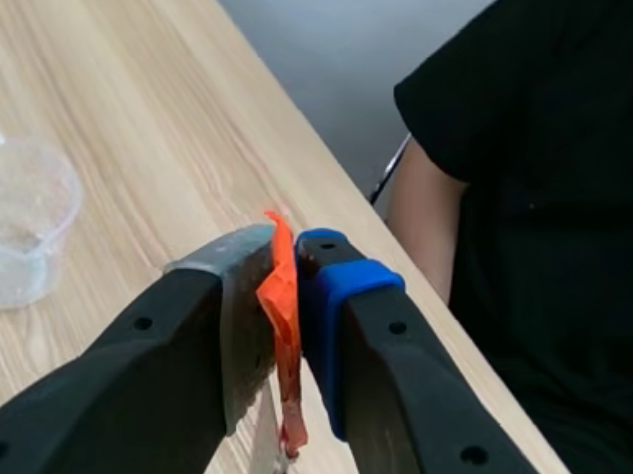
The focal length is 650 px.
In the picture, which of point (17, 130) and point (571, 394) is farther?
point (571, 394)

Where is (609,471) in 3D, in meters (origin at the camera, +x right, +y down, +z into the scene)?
(0.322, 0.259, 0.686)

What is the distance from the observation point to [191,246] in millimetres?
530

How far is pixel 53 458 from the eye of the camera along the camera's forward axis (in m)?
0.064

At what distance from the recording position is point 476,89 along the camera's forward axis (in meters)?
0.660

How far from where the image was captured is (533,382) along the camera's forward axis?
692 millimetres

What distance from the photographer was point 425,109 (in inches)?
27.96

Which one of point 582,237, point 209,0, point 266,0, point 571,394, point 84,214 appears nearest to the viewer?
point 84,214

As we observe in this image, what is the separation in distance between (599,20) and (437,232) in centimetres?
27.6

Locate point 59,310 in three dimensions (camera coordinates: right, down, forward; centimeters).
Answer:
(-18.1, 5.2, 46.4)

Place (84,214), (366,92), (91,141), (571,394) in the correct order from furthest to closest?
(366,92) → (571,394) → (91,141) → (84,214)

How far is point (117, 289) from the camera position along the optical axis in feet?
1.600

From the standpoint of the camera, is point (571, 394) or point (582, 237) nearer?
point (582, 237)

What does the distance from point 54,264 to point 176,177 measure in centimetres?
15.4

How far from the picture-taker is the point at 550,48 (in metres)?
0.601

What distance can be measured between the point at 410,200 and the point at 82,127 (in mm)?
360

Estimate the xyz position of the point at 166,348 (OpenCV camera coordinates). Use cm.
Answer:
(-2.0, 1.5, 8.6)

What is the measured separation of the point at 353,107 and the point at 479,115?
1.259 ft

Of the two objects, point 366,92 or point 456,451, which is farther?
point 366,92

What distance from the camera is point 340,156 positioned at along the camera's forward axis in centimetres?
110.4

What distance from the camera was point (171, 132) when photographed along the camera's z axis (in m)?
0.600

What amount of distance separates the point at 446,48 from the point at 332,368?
652 millimetres

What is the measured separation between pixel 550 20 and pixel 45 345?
0.517 m
